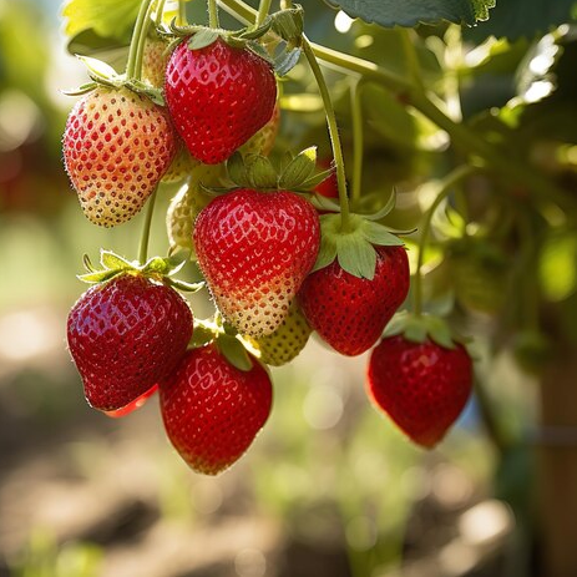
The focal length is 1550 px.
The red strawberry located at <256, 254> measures 32 mm across.
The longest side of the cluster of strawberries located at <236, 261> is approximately 138 mm.
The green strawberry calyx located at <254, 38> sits 400 mm from the camera.
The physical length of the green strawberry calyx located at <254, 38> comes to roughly 33 mm.
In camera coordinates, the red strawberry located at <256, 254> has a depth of 411 mm.
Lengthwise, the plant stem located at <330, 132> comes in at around 51 mm.
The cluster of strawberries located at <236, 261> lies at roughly 417 mm from the camera.
